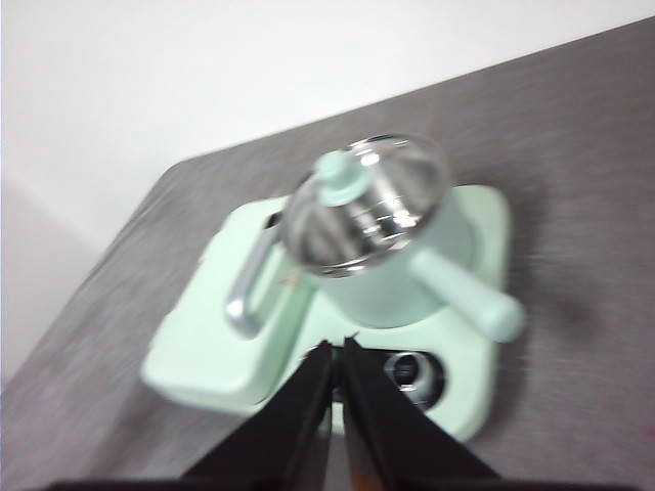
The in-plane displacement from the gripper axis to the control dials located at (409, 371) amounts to 5cm right and 14cm down.
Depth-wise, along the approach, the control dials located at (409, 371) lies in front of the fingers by 18cm.
